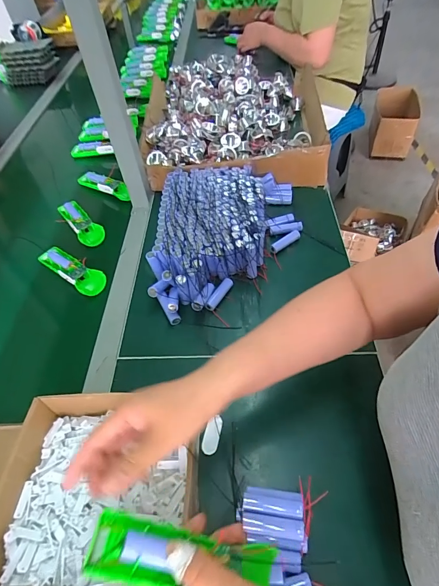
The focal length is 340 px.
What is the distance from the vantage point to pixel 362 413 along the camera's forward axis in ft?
1.45

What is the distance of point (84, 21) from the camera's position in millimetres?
509

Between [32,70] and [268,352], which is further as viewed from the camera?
[32,70]

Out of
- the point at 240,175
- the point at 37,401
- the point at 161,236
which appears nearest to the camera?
the point at 37,401

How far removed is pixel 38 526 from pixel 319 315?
38.1 cm

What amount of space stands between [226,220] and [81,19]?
1.220ft

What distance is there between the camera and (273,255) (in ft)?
2.11

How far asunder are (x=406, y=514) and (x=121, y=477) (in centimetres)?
22.3

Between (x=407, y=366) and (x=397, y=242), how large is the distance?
50.56 inches

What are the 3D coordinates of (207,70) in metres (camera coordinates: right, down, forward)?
(-0.039, -0.709, 1.078)

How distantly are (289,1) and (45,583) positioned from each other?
1.66m

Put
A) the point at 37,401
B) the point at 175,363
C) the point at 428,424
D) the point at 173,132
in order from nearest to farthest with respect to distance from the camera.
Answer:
the point at 428,424 → the point at 37,401 → the point at 175,363 → the point at 173,132

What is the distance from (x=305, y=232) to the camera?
67.6 centimetres

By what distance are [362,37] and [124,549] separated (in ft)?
5.39

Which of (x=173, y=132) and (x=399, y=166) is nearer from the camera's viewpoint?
(x=173, y=132)

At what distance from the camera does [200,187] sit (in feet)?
2.27

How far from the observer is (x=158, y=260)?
22.55 inches

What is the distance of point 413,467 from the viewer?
0.849 ft

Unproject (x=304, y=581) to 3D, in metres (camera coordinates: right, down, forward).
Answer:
(0.086, 0.294, 0.343)

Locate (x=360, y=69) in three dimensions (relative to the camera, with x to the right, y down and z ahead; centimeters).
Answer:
(53.9, -85.4, 128.8)

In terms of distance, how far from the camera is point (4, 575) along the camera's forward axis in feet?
1.10

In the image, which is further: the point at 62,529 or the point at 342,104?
the point at 342,104

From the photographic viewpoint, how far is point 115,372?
0.52 m
